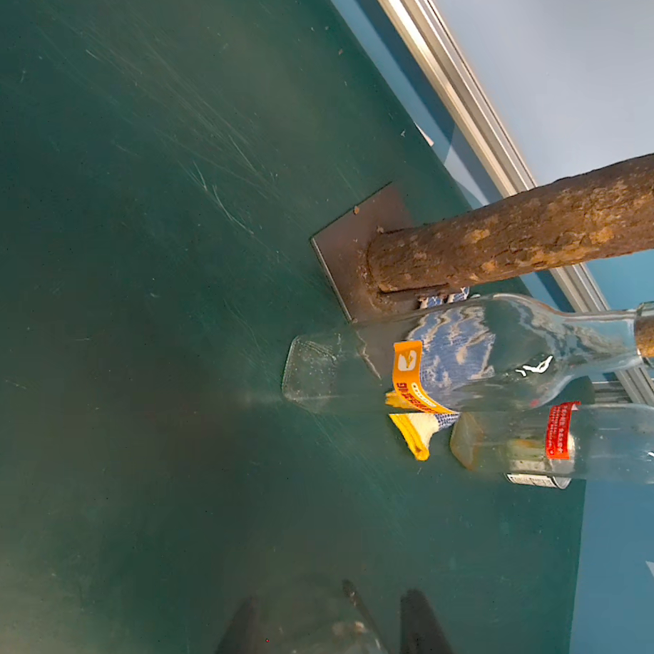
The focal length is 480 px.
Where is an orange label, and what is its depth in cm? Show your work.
Location: (406, 376)
Edges: (397, 343), (429, 413)
Size in pixels = √((429 − 397)² + (413 − 343)²) = 77 px
Actual size ≈ 4.4 cm
Depth = focal length × actual size ÷ size in pixels = 480 × 4.4 ÷ 77 = 27.4 cm
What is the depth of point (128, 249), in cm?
30.4
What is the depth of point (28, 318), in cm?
26.4
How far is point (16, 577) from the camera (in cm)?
24.9
